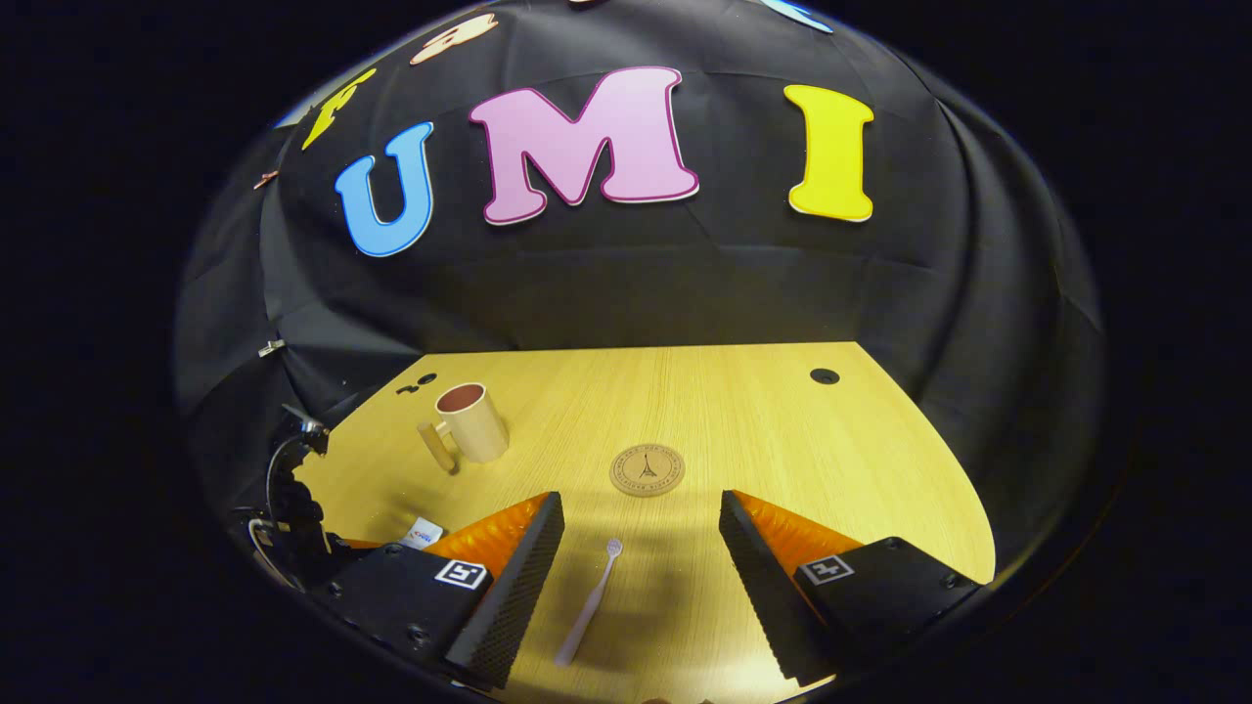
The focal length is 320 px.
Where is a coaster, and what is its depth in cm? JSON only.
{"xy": [646, 472], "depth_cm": 34.4}
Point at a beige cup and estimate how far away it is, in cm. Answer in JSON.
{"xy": [471, 423], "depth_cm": 35.1}
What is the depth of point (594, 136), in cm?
37.0
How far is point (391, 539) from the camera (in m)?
0.24
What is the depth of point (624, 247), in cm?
49.8
